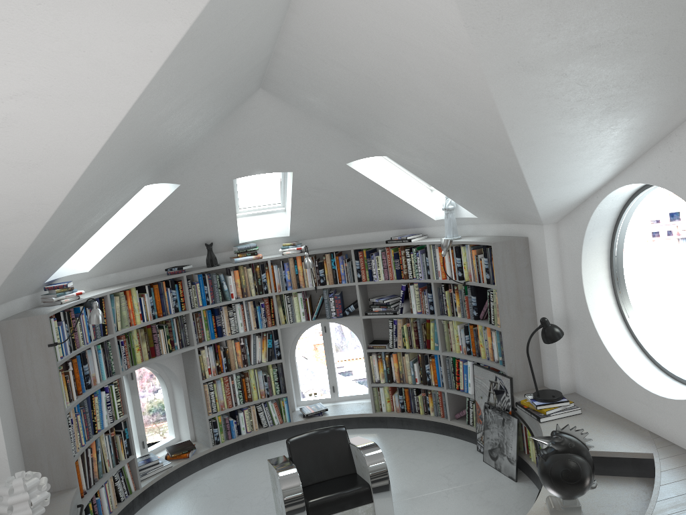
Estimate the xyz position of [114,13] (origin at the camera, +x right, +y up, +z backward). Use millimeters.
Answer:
(-693, 686, -1804)

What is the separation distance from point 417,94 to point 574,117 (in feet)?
2.74

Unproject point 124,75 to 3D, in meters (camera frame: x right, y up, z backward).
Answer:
(-0.76, 0.58, -2.08)

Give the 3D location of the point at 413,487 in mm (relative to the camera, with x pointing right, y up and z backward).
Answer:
(619, -2194, -5254)

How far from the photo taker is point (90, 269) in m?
5.50

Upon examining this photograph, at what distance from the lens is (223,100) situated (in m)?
3.84

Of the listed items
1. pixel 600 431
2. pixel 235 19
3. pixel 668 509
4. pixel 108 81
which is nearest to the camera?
pixel 108 81

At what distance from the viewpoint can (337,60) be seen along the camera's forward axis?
3.22m

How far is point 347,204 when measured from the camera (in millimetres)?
6227

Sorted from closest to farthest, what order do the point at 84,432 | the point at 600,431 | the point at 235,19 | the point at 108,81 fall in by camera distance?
the point at 108,81
the point at 235,19
the point at 600,431
the point at 84,432

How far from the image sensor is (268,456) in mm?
6302

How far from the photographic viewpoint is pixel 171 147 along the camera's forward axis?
13.0ft

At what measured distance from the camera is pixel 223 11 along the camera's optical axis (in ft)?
6.71

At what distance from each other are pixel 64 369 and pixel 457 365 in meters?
3.62

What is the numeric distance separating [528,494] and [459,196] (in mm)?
2565

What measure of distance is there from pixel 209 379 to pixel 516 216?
3.56 meters

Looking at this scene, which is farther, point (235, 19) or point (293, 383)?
point (293, 383)

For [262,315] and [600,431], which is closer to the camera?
[600,431]

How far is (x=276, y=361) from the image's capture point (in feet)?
21.7

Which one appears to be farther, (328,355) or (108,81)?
(328,355)

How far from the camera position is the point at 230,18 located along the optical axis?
2199 mm

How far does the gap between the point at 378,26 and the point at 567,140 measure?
1465 millimetres

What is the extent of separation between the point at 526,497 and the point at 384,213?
2.99 m
